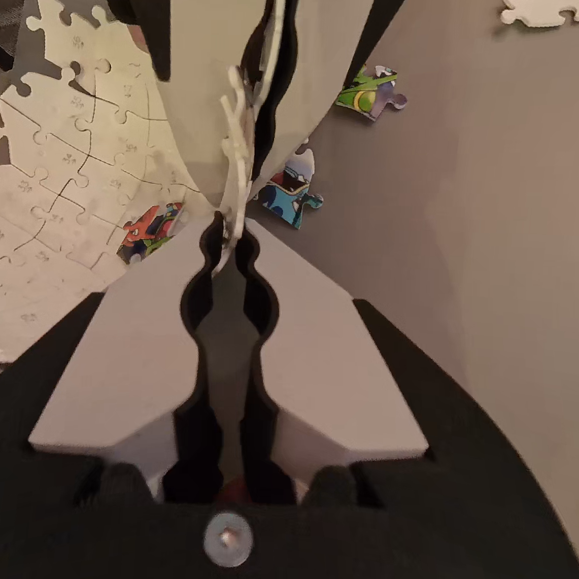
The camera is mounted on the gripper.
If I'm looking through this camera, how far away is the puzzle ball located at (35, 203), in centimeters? 15.8 cm.
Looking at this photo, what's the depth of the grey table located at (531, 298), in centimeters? 15.4 cm.
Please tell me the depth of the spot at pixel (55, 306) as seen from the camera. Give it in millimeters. 144 mm.
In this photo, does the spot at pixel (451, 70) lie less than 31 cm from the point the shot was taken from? Yes.
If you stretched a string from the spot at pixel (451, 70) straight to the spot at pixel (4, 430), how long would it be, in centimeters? 19.1 cm.
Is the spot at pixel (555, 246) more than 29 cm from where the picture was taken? No.
